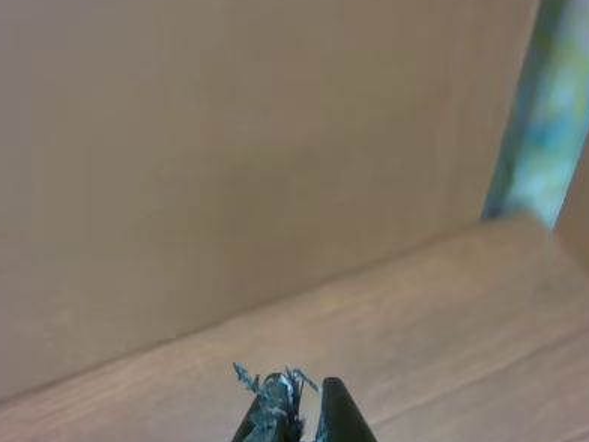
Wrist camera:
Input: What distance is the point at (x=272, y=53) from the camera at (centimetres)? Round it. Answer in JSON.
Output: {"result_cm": 36}
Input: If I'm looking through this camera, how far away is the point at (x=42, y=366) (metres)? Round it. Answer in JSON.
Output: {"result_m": 0.51}
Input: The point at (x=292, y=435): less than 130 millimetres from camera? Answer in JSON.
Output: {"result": true}
